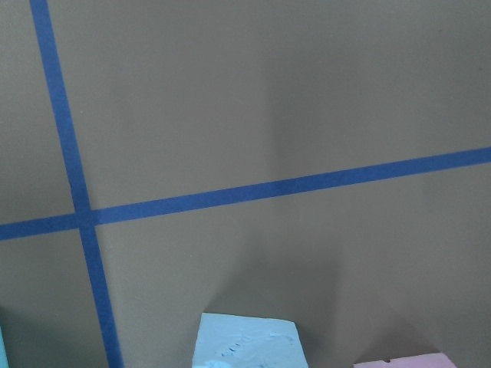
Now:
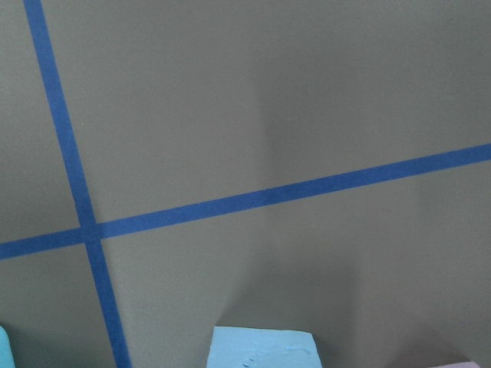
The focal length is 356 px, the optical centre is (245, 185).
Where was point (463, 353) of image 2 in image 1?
[435, 345]
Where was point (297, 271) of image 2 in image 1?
[283, 263]
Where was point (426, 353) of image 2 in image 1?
[401, 344]
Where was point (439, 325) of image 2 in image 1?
[414, 318]
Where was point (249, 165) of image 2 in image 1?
[243, 160]
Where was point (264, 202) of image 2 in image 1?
[255, 196]
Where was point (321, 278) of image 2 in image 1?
[306, 271]
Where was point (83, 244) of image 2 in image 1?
[77, 229]
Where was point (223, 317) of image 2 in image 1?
[211, 305]
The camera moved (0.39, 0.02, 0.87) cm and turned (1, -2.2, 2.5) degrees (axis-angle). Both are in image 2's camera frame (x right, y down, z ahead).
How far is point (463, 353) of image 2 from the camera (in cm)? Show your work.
Match in image 1: (435, 345)
Lens distortion: small
Corrected for the turn = (435, 345) rotated by (-1, 2.2, -2.5) degrees = (462, 347)
Disparity in y = 347 - 353 = -6 px, too small to triangulate
Estimated depth: about 23.0 cm
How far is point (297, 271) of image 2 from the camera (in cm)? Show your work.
Match in image 1: (283, 263)
Lens distortion: small
Corrected for the turn = (283, 263) rotated by (-1, 2.2, -2.5) degrees = (301, 268)
Disparity in x = 301 - 297 = 4 px, too small to triangulate
Estimated depth: about 22.4 cm
